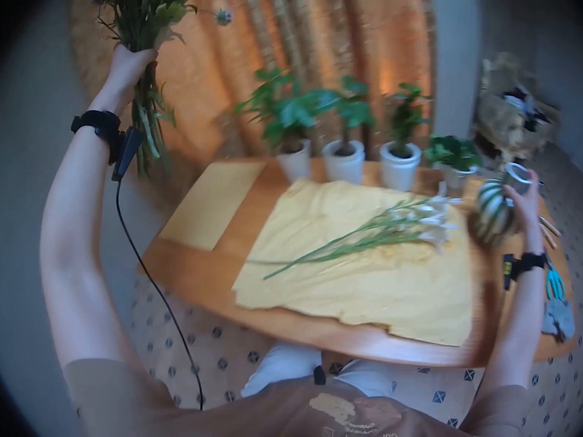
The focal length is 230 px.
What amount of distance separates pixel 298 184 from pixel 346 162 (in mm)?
147

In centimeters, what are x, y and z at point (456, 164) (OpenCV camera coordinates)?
(41.9, -14.0, 44.8)

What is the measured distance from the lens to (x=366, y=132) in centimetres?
117.8

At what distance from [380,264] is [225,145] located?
93.8 cm

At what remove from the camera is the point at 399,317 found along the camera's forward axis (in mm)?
355

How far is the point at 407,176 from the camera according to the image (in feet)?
1.784

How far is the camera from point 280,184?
74.8 cm

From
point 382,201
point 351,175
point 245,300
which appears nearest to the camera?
point 245,300

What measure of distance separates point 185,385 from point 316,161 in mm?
1447

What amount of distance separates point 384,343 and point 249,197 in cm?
56.9

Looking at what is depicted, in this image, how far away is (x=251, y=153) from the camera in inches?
45.25

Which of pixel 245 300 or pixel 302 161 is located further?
pixel 302 161

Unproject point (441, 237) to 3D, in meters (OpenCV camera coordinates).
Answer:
(0.326, 0.041, 0.410)

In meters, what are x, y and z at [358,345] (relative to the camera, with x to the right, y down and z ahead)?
(0.116, 0.228, 0.341)

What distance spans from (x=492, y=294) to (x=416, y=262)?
0.681 feet

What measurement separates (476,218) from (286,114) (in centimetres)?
55.7

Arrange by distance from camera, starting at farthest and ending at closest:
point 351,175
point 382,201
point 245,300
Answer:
1. point 351,175
2. point 382,201
3. point 245,300

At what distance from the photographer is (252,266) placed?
0.535 m

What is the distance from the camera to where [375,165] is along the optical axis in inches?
24.55

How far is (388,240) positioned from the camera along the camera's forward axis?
474 millimetres

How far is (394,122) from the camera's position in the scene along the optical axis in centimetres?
47.6

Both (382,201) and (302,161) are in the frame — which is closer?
(382,201)
